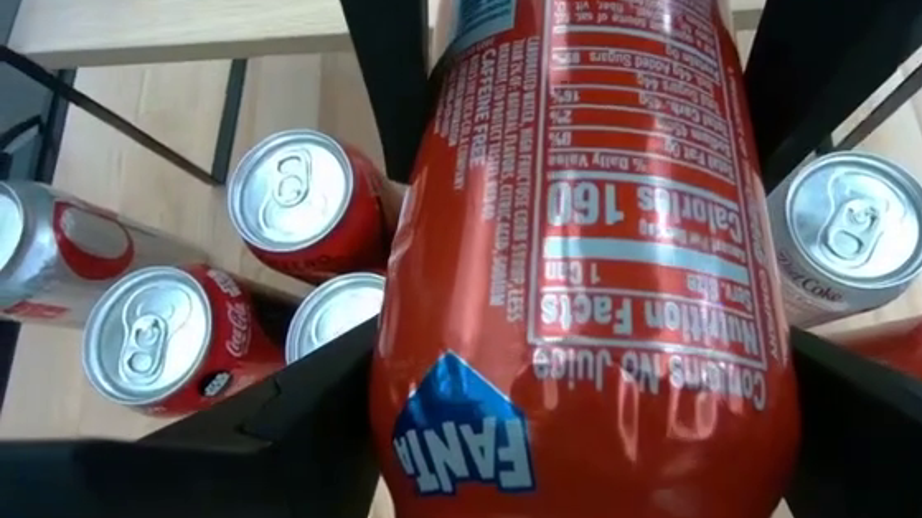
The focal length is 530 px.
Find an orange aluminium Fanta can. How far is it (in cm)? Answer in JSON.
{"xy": [578, 268], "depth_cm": 6.6}
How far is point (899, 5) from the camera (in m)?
0.075
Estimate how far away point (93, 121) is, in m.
0.386
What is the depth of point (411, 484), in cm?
6.8
